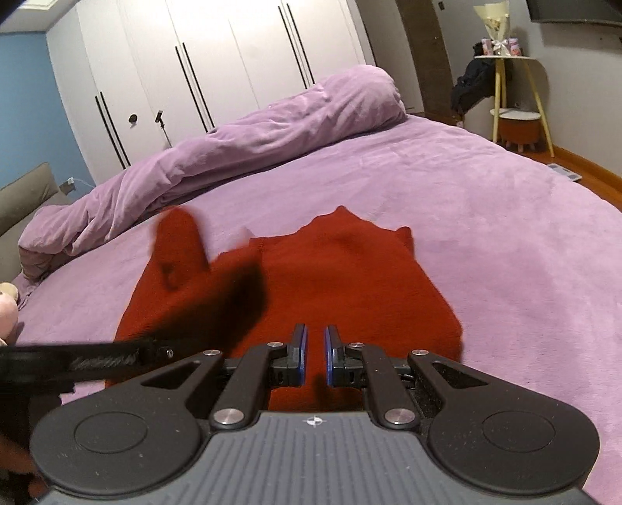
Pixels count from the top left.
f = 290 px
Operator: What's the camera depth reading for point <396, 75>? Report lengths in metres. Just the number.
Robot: 2.95
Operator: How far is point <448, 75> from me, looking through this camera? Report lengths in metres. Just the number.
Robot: 2.27
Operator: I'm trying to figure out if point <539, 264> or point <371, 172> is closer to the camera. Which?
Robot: point <539, 264>
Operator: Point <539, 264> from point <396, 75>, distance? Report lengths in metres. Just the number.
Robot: 3.70
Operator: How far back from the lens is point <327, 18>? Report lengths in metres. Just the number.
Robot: 1.47
